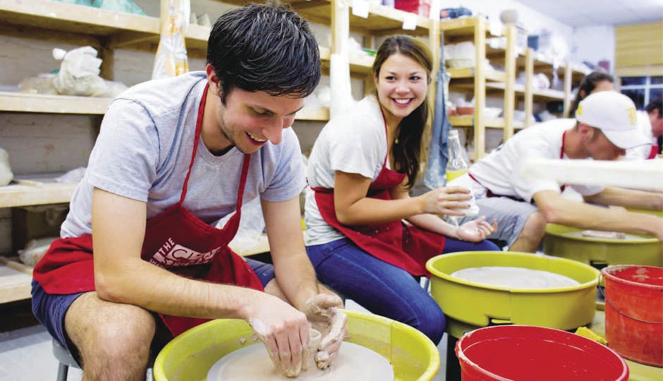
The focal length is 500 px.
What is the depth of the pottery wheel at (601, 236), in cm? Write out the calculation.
Edges: (562, 233), (653, 239)
Actual size ≈ 39.8 cm
Size in the image = √((653 − 562)² + (239 − 233)²) = 91 px
Depth = focal length × actual size ÷ size in the image = 500 × 39.8 ÷ 91 = 218.7 cm
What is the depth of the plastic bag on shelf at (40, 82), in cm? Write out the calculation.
Edges: (18, 85), (54, 85)
Actual size ≈ 16.2 cm
Size in the image = 54 − 18 = 36 px
Depth = focal length × actual size ÷ size in the image = 500 × 16.2 ÷ 36 = 225.0 cm
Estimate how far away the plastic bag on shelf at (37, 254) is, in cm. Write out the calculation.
Edges: (50, 237), (27, 265)
Actual size ≈ 17.0 cm
Size in the image = √((50 − 27)² + (265 − 237)²) = 36 px
Depth = focal length × actual size ÷ size in the image = 500 × 17.0 ÷ 36 = 236.1 cm
